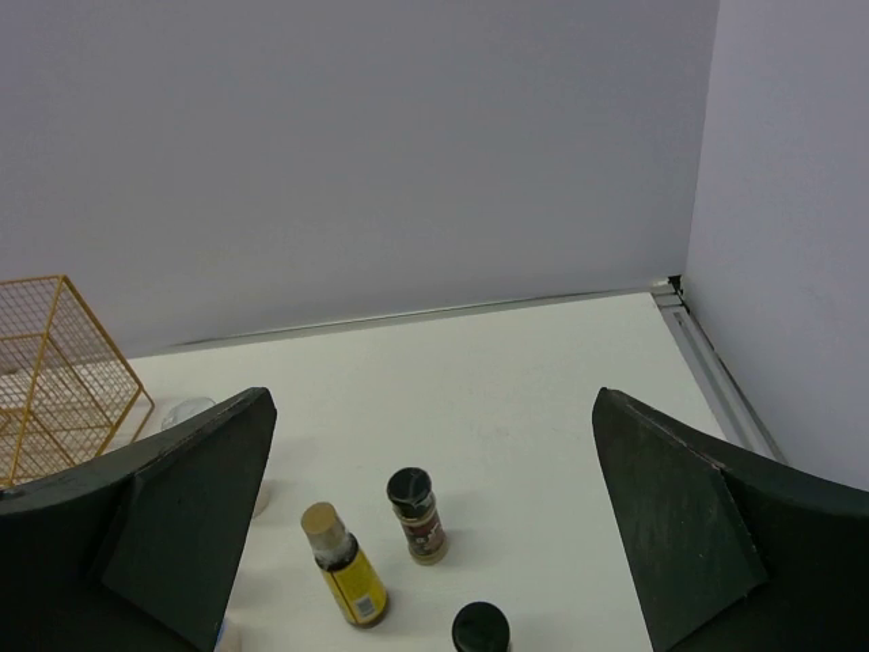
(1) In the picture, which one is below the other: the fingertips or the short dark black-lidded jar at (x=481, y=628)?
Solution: the short dark black-lidded jar at (x=481, y=628)
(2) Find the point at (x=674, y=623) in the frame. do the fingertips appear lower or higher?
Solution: higher
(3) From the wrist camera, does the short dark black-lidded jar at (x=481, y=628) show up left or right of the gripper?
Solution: right
